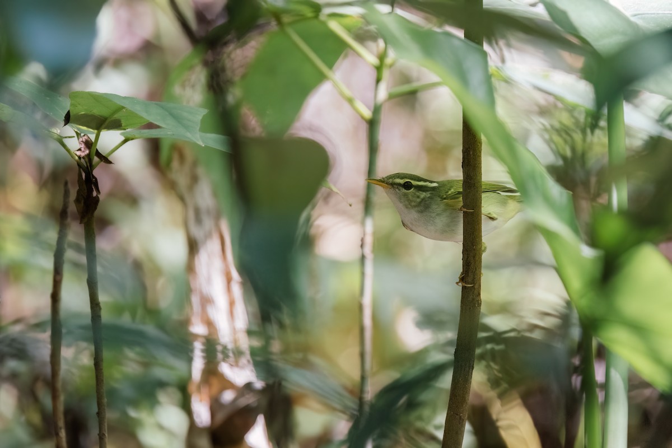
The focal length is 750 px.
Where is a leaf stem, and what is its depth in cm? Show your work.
Location: (369, 242)
Edges: (362, 419), (383, 46)
Size in pixels = sqrt((383 - 362)^2 + (419 - 46)^2) = 374 px
True size ≈ 25.0 cm
Distance from the camera = focal length * true size / size in pixels = 750 * 25.0 / 374 = 50.1 cm
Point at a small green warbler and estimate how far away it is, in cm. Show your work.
Location: (446, 205)
Edges: (366, 181), (519, 210)
Size in pixels = sqrt((519 - 366)^2 + (210 - 181)^2) = 156 px
True size ≈ 9.2 cm
Distance from the camera = focal length * true size / size in pixels = 750 * 9.2 / 156 = 44.2 cm
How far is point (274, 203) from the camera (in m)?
0.589
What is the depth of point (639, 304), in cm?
34.0
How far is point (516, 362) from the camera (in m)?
0.618
